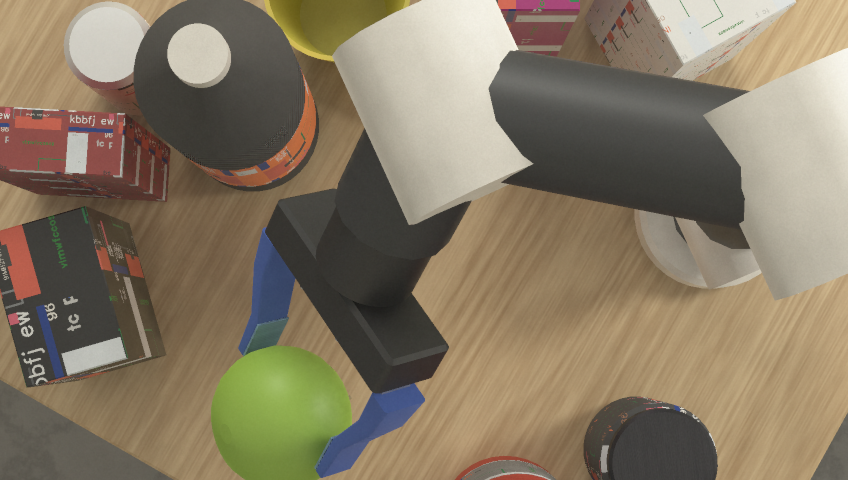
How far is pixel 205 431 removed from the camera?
120.0 centimetres

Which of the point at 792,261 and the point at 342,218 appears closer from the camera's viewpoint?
the point at 792,261

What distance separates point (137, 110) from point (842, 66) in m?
0.575

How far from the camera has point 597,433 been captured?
113.0 cm

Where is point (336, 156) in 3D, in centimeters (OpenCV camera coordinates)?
(-5.8, -5.6, 121.0)

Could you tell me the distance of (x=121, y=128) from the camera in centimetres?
101.8

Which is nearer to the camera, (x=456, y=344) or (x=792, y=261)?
(x=792, y=261)

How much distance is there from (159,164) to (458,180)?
0.442 meters

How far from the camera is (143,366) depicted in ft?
3.943

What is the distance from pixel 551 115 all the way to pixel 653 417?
1.165 ft

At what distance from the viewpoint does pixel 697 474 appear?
1063mm

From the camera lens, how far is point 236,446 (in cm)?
91.7

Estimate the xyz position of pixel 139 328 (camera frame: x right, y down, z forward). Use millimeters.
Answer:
(-175, 54, 1116)

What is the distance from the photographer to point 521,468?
1088 millimetres

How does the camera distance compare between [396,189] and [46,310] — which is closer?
[396,189]

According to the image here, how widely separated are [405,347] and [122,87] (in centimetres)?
32.3

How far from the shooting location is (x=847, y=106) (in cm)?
72.2

